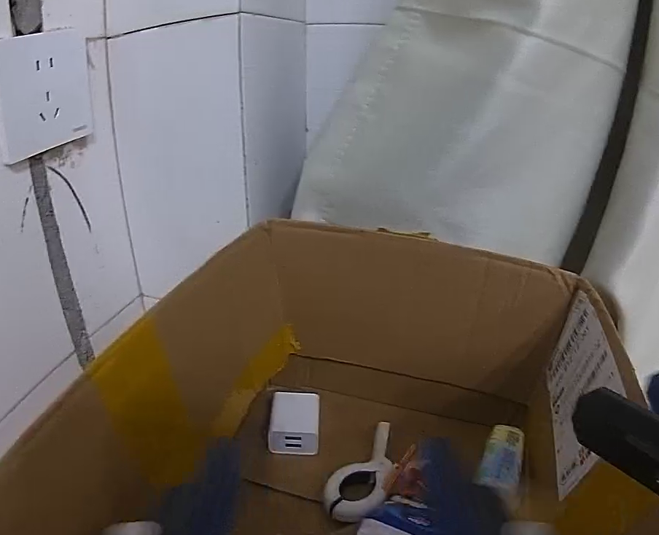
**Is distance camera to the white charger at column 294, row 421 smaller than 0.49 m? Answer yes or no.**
Yes

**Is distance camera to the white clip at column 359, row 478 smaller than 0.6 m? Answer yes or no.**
Yes

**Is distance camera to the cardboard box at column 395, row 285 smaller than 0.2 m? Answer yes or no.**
No

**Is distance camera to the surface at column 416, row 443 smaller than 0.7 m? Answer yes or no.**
Yes

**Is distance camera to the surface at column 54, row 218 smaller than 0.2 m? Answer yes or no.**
No

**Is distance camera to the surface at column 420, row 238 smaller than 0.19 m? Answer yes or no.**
No

